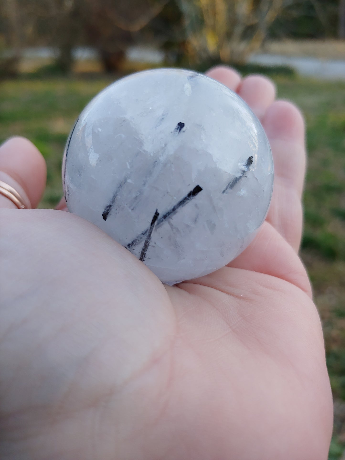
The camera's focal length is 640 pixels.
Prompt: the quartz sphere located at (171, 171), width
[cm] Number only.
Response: 5.6

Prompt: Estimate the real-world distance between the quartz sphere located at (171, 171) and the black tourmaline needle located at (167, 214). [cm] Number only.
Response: 1.1

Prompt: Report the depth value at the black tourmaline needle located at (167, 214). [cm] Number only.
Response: 16.6

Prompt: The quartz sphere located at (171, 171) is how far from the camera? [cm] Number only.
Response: 16.3

